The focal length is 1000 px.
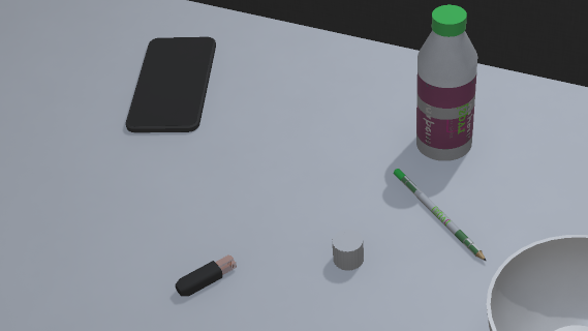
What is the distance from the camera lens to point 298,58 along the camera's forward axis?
3.563ft

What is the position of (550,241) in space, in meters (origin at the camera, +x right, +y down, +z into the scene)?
(0.202, 0.060, 0.783)

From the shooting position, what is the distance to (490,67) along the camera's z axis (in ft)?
3.443

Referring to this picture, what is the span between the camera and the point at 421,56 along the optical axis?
2.933ft

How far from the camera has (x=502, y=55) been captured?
57.23 inches

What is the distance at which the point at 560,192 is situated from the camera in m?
0.905

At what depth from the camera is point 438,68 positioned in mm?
880

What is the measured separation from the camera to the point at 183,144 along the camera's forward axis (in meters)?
0.994

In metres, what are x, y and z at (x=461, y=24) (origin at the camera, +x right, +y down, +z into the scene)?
(0.144, -0.122, 0.861)

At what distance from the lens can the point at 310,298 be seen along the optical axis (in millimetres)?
835

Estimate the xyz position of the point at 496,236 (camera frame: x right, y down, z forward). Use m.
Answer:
(0.178, 0.062, 0.871)

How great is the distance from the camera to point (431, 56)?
882mm
